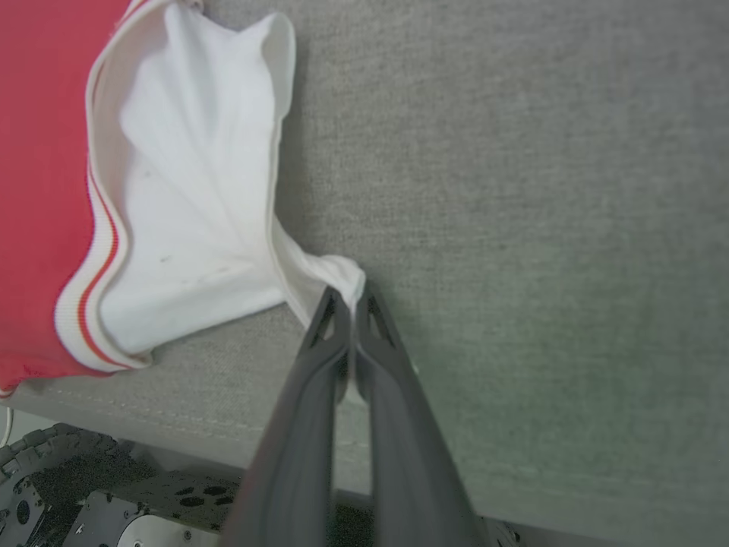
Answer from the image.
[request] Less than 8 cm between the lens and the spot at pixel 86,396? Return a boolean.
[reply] False
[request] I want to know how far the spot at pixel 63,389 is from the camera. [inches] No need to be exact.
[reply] Close to 7 in.
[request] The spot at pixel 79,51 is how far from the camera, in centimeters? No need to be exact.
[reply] Approximately 14 cm.
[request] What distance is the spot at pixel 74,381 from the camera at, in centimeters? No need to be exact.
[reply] Estimated at 17 cm.
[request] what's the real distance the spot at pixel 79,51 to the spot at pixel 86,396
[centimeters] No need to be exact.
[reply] That's roughly 15 cm.
